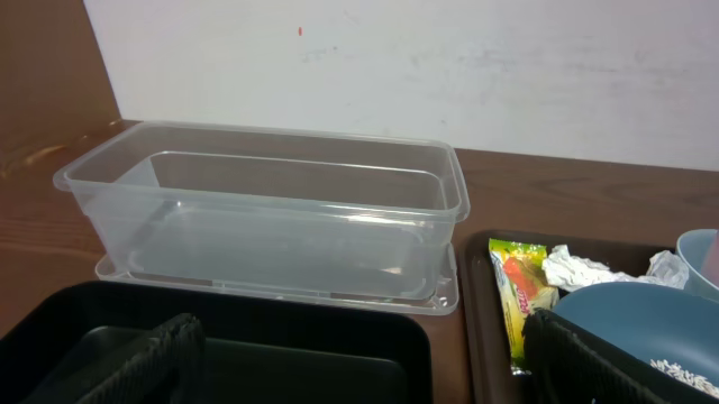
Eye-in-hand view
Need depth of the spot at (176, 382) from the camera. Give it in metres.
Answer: 0.083 m
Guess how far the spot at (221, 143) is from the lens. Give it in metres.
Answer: 0.374 m
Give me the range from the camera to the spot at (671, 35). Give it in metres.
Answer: 0.487 m
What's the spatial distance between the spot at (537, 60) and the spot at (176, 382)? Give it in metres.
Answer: 0.585 m
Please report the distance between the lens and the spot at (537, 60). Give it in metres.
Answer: 0.523 m
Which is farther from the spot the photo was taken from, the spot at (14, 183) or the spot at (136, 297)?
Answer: The spot at (14, 183)
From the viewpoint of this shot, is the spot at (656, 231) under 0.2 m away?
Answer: No
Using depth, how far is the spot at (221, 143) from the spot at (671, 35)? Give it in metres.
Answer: 0.595 m
